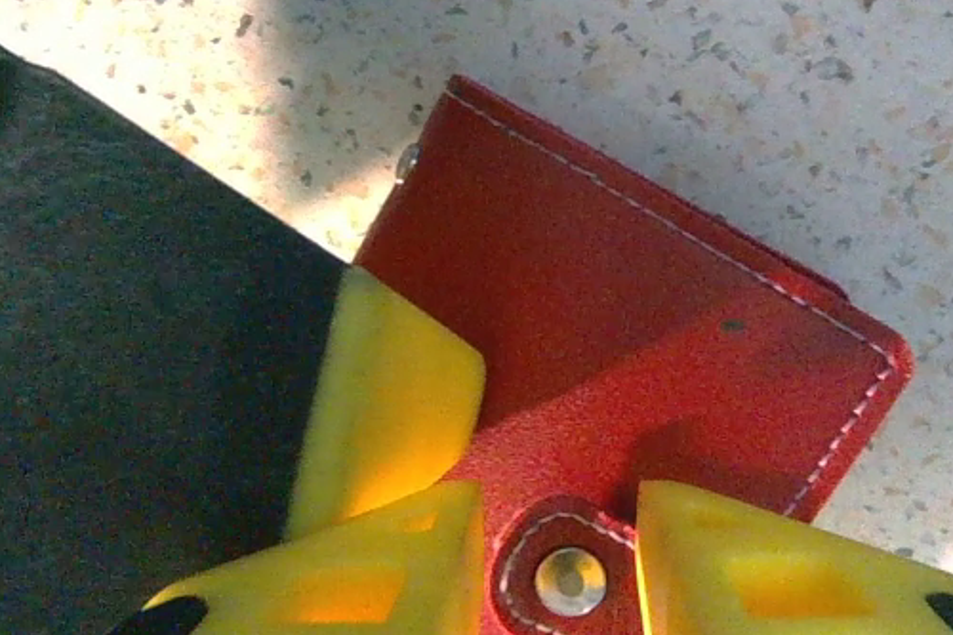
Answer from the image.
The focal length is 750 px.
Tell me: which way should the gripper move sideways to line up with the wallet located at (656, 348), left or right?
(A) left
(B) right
(B) right
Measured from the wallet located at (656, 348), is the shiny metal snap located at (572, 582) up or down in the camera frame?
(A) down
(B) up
(A) down
